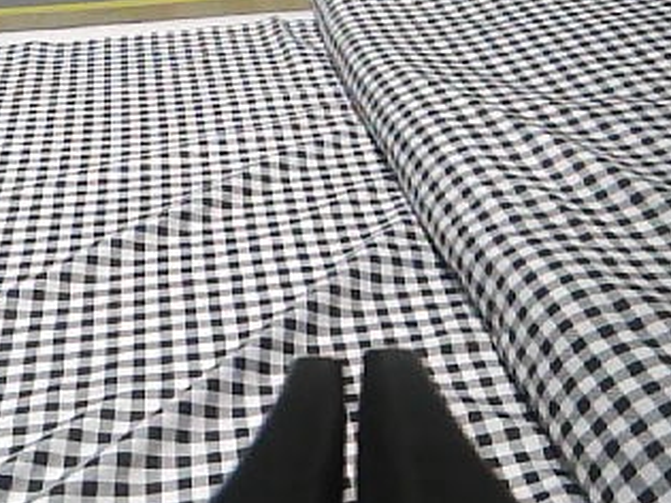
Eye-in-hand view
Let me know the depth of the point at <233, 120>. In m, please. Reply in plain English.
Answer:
The point at <233, 120> sits 1.19 m from the camera.
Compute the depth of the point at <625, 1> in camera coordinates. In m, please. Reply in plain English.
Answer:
Along the camera's viewing axis, the point at <625, 1> is 1.21 m out.
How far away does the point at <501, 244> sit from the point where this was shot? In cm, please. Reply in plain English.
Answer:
Seen from the camera, the point at <501, 244> lies at a depth of 83 cm.
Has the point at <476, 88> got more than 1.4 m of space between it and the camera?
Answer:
no
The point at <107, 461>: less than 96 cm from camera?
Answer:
yes
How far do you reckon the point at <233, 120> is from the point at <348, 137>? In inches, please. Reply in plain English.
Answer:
The estimated distance from the point at <348, 137> to the point at <233, 120> is 6 in.
